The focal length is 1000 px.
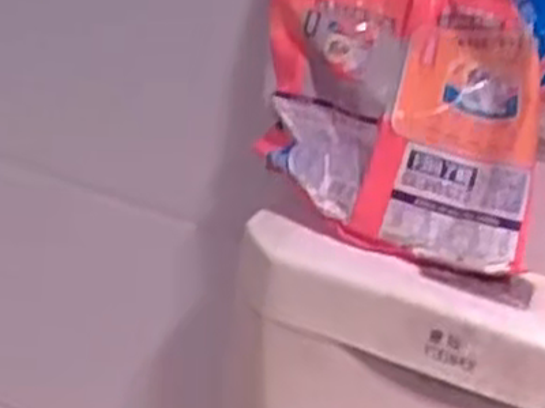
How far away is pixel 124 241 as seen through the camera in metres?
1.01

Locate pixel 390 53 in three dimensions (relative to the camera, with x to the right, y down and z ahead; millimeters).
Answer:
(97, -124, 830)

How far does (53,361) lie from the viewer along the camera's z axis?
113.2 centimetres

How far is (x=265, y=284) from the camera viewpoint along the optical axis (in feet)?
2.66

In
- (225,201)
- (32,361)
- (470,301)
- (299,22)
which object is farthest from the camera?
(32,361)

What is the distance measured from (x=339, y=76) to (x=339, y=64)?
1.4 centimetres

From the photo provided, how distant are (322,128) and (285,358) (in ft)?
0.64

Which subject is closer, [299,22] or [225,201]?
[299,22]

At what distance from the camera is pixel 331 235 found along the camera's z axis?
2.694ft

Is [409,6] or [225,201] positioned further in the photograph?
[225,201]

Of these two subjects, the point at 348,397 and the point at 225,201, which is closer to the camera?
the point at 348,397

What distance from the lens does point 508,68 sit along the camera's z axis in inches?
31.58

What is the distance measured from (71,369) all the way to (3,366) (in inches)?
4.54

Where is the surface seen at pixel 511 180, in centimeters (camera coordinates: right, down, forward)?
(18.2, -1.9, 78.6)

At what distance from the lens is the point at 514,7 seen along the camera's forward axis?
2.654ft

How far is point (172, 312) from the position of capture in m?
1.04

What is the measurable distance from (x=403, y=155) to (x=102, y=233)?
358 millimetres

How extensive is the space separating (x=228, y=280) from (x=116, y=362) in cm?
16.9

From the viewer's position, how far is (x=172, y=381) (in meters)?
1.06

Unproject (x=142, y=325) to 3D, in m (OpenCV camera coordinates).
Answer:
(-0.137, 0.128, 1.050)

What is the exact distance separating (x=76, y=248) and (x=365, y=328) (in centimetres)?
38.3

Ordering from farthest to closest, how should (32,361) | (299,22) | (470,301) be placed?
(32,361)
(299,22)
(470,301)

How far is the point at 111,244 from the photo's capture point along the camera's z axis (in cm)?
101.8
